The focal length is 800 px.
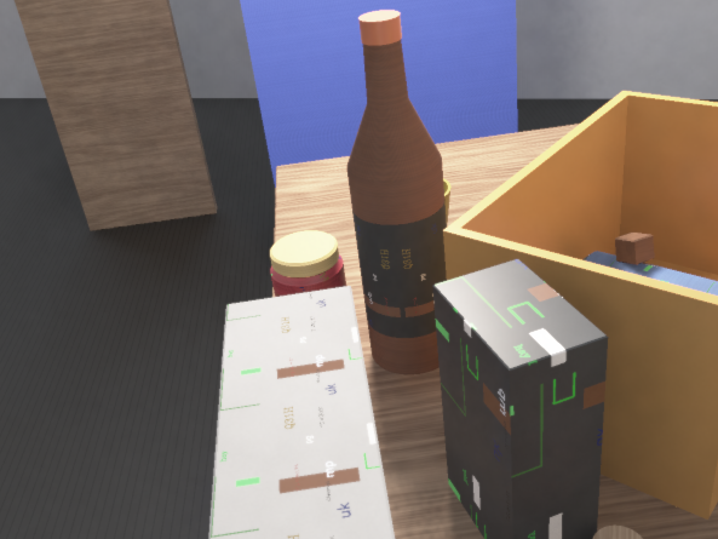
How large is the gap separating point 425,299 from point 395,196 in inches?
3.94

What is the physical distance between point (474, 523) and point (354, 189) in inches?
10.38

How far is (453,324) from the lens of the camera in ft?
1.579

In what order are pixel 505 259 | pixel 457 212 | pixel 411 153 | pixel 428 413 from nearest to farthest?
pixel 505 259, pixel 411 153, pixel 428 413, pixel 457 212

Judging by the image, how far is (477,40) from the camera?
1838 mm

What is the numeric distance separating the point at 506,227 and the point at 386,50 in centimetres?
16.3

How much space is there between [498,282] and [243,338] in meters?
0.225

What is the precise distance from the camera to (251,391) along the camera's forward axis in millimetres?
279

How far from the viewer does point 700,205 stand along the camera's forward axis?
748 mm

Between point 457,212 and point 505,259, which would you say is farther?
point 457,212

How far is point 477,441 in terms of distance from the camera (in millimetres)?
500

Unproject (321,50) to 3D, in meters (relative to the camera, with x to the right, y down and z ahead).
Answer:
(-0.086, -0.500, 1.822)

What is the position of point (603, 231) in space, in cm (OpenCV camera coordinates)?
(23.9, -3.7, 78.2)

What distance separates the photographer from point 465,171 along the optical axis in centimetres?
103.8

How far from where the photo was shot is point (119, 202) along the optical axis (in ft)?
9.157

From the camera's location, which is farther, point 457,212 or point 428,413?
point 457,212

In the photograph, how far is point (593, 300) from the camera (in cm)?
51.0

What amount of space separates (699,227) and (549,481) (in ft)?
1.281

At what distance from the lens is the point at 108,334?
2.262 metres

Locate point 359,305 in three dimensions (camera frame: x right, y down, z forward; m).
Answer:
(0.000, 0.036, 0.802)

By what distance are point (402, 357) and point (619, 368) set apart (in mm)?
215

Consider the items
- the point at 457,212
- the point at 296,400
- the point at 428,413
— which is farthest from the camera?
the point at 457,212
